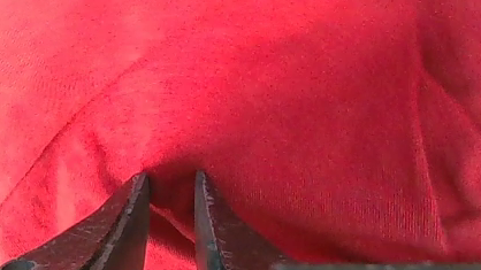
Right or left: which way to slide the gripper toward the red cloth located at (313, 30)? right
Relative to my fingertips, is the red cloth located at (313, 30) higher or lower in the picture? higher
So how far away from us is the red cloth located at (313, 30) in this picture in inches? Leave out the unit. 5
